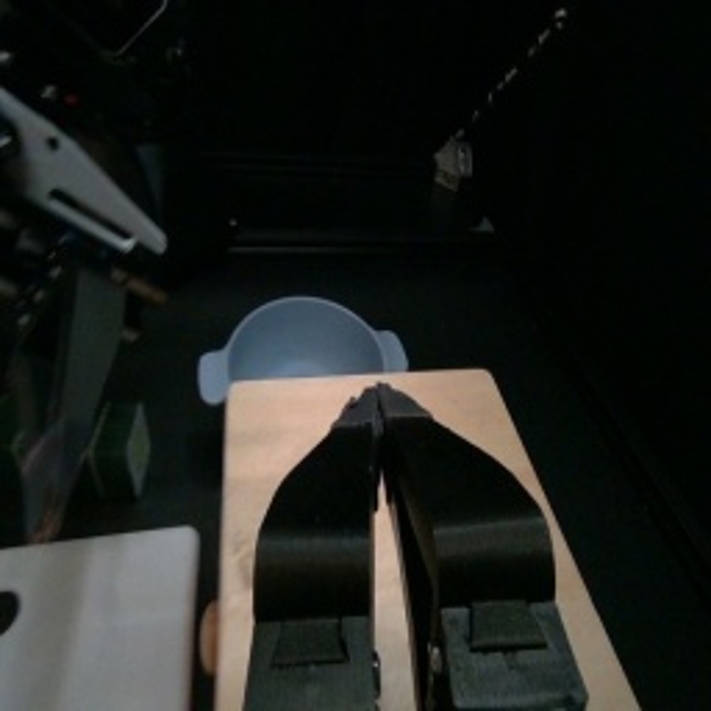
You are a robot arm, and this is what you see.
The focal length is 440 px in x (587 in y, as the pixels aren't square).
In this photo, of the surface at (x=362, y=415) and the surface at (x=442, y=506), the one closer to the camera is the surface at (x=442, y=506).
In camera coordinates, the surface at (x=467, y=570) has a depth of 2.8 inches.
From where the picture was taken, the surface at (x=356, y=517) is about 3.0 inches away.
In camera coordinates, the surface at (x=548, y=620) has a depth of 2.8 inches.
The depth of the surface at (x=259, y=687) is 2.6 inches.
